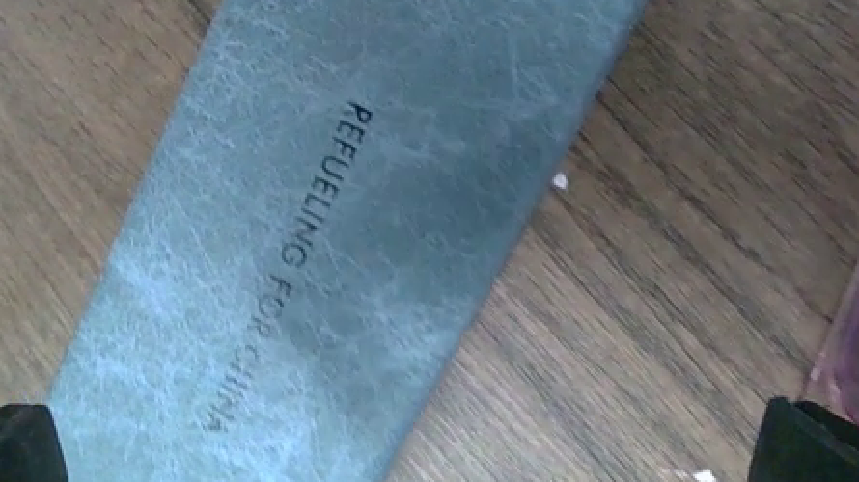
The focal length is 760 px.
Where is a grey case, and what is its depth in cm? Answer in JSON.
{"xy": [425, 20], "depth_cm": 12.7}
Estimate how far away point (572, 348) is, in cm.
16.0
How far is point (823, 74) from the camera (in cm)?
14.7
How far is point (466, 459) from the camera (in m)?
0.17
